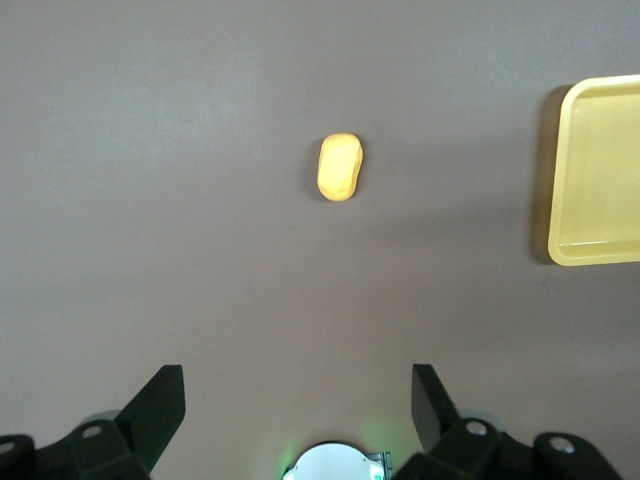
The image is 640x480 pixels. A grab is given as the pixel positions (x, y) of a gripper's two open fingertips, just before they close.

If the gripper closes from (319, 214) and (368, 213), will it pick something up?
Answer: No

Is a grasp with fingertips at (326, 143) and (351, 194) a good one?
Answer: No

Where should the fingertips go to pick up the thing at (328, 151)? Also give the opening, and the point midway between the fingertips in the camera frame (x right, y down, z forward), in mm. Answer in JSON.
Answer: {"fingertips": [[312, 163], [366, 170]], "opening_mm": 77, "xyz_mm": [23, -108, 545]}

